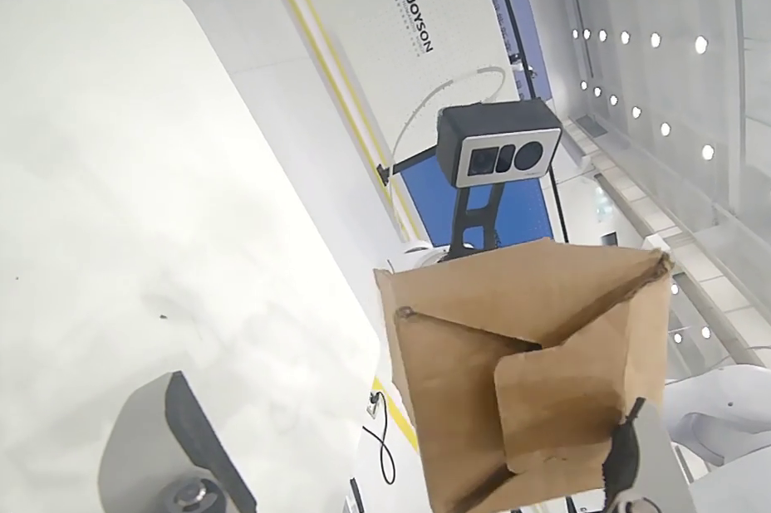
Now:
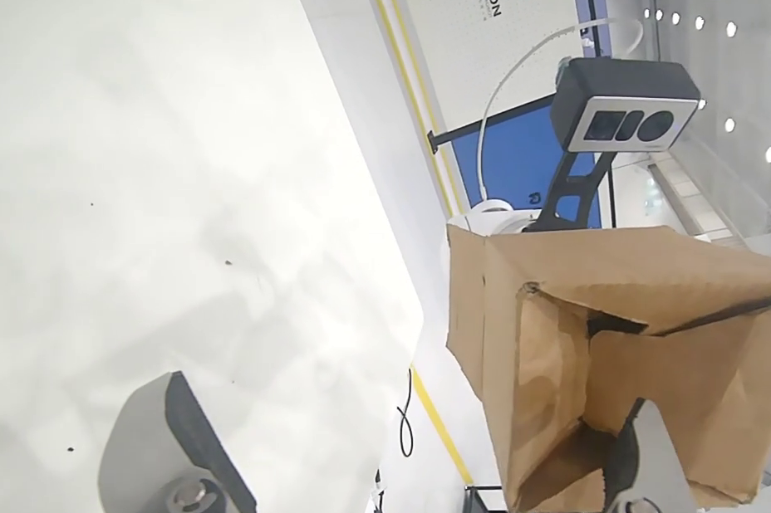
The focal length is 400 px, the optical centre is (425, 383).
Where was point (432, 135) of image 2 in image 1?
[381, 168]
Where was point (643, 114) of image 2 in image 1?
[514, 146]
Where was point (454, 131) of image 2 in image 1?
[402, 162]
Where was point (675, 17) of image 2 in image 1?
[601, 35]
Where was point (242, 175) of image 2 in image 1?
[176, 234]
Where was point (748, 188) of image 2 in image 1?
[689, 185]
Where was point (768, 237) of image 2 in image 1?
[715, 230]
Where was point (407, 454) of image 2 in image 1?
[390, 482]
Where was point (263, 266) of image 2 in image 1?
[205, 318]
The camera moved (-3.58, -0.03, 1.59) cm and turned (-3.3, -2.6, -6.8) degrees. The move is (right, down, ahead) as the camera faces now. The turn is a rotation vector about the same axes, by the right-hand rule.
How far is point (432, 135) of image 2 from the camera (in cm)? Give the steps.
In image 1: (381, 168)
Lens distortion: small
With the camera's turn undone = (381, 168) rotated by (3.3, 2.6, 6.8) degrees = (426, 135)
Disparity in x = 426 - 432 = -6 px, too small to triangulate
Depth ≈ 279.8 cm
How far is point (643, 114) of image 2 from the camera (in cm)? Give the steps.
In image 1: (514, 146)
Lens distortion: too large to triangulate
Depth ≈ 19.3 cm
